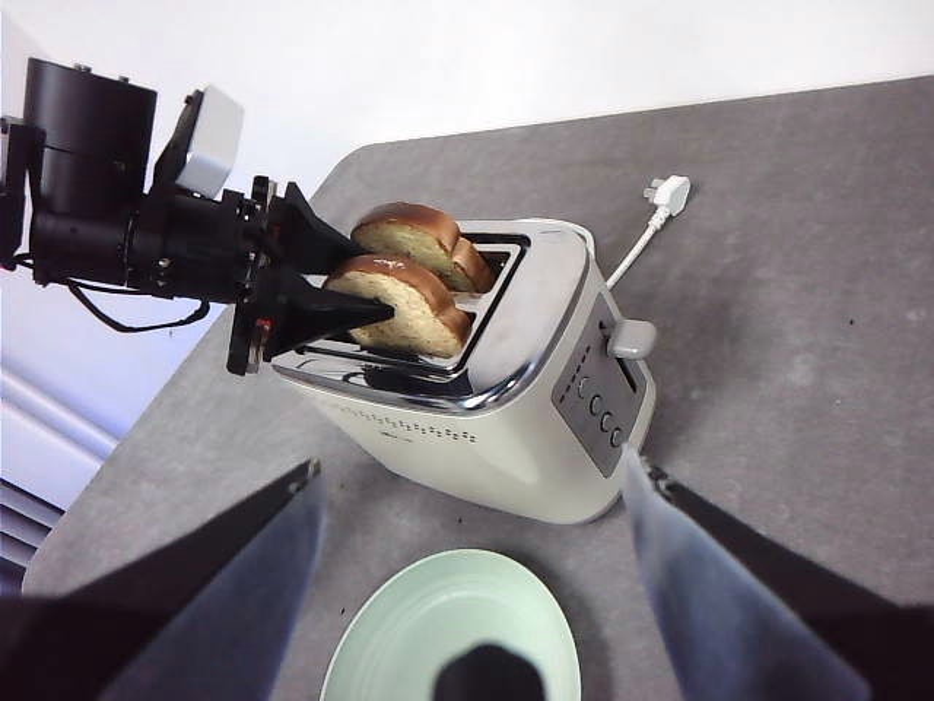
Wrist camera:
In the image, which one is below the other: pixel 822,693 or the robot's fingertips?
Pixel 822,693
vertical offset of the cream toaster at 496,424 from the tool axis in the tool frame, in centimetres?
10.8 centimetres down
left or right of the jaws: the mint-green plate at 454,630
Left
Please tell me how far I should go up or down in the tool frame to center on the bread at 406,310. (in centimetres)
5.8 centimetres down
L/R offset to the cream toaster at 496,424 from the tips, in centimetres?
1.1 centimetres to the right
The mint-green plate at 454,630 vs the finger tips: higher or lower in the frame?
Lower
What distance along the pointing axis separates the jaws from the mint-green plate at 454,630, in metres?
About 0.267 metres
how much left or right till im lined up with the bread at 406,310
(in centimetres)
4.6 centimetres to the left
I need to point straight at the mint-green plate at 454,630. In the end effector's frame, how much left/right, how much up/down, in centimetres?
1.7 centimetres to the left, 30.1 centimetres down
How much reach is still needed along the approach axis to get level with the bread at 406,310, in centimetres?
About 28.8 centimetres
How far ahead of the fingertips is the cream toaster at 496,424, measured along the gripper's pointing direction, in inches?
About 8.9 inches
